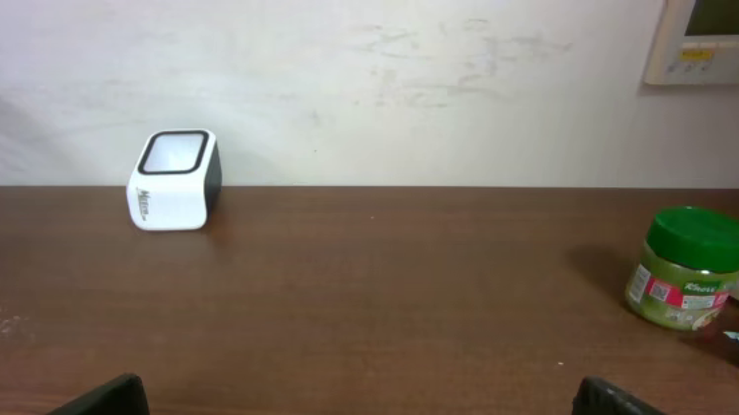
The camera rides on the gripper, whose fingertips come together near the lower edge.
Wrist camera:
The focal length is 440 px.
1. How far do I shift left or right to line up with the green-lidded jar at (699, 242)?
Approximately 25.0 centimetres right.
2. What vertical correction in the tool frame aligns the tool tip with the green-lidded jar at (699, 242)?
Shift 6.2 centimetres down.
